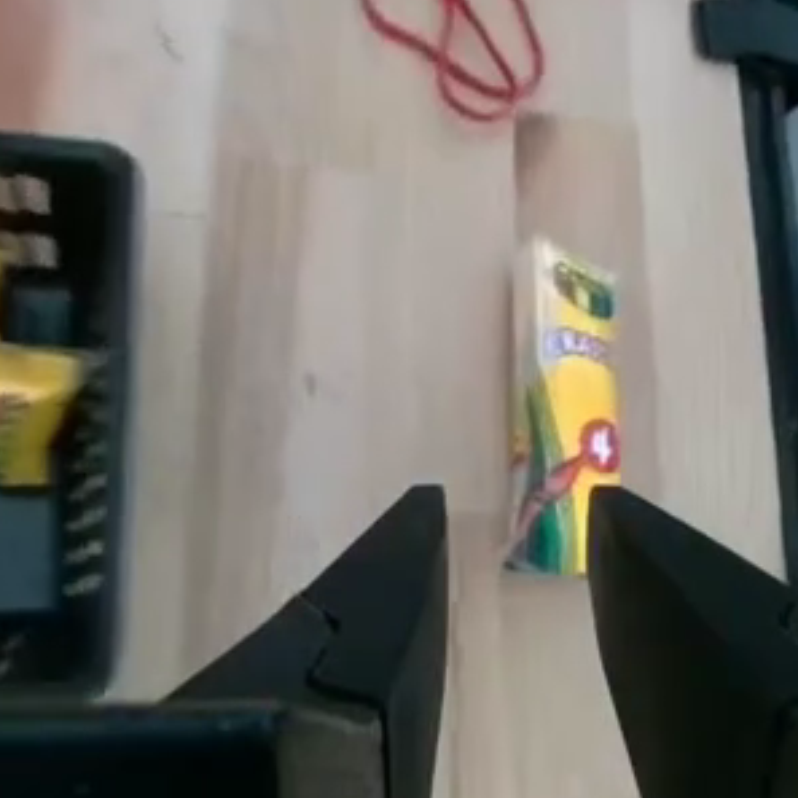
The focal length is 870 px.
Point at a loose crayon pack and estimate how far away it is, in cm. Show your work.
Pixel: (557, 412)
Opposite edges: (560, 573), (572, 256)
Size in pixels = √((572 − 560)² + (573 − 256)²) = 317 px
Actual size ≈ 9.0 cm
Depth = focal length × actual size ÷ size in pixels = 870 × 9.0 ÷ 317 = 24.7 cm
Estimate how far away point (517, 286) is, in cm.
25.8
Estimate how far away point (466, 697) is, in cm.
23.3
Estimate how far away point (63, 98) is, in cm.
24.0
